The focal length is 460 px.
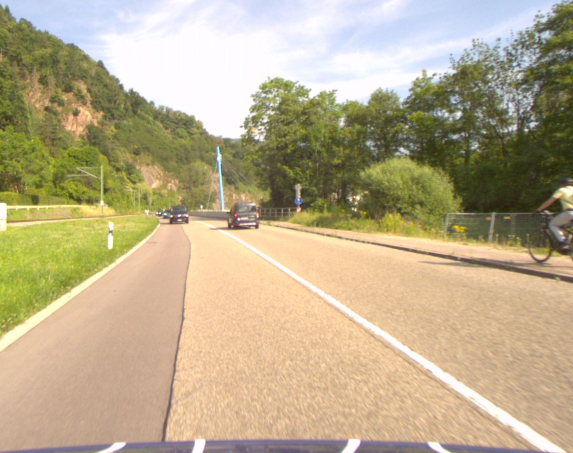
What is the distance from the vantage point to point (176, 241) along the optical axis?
22.2 m

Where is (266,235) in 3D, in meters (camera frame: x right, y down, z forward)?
(-1.26, 0.47, 24.56)

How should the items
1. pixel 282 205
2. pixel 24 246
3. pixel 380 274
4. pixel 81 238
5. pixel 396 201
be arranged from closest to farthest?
pixel 380 274, pixel 24 246, pixel 81 238, pixel 396 201, pixel 282 205

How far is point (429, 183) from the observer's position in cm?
2522

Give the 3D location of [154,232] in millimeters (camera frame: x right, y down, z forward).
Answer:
(-8611, 400, 28049)

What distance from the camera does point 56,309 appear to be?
22.8 feet

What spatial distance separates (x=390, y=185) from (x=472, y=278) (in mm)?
15129

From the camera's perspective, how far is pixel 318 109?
47.3m

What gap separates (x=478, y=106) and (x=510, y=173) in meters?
11.0

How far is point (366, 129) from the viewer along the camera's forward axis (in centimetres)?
4228

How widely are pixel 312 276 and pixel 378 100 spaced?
36958 mm

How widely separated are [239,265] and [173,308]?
5581 millimetres

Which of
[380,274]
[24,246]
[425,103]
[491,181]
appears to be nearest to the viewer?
[380,274]

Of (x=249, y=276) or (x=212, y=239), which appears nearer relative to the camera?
(x=249, y=276)

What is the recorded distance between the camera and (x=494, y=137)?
120 ft

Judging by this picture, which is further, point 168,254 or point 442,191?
point 442,191

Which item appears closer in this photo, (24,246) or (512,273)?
(512,273)

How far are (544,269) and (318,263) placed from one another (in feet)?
16.7

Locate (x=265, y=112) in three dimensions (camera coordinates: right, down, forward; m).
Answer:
(-3.12, -14.46, 57.77)

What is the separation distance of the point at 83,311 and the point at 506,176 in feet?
96.2

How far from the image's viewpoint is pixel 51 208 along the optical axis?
195ft

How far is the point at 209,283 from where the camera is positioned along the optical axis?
1014 cm

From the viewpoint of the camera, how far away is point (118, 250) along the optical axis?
1561cm
